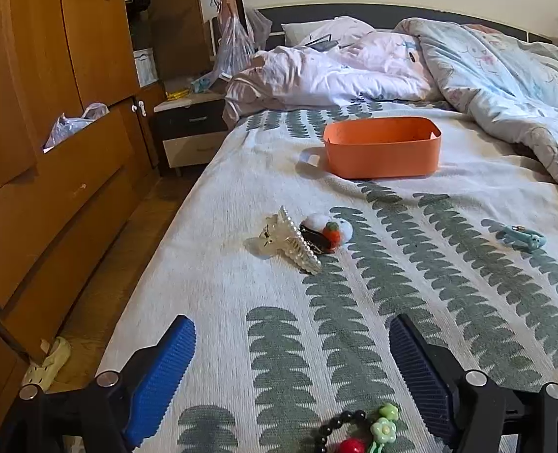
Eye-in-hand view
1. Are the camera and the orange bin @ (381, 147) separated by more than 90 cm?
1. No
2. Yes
1
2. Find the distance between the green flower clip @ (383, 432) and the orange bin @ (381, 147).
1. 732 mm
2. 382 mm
2
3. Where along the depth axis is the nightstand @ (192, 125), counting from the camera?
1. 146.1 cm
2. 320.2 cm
1
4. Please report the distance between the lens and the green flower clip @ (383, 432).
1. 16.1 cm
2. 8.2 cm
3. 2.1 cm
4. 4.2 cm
1
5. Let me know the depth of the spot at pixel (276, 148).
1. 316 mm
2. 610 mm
2
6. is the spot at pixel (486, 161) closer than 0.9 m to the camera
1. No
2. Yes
2
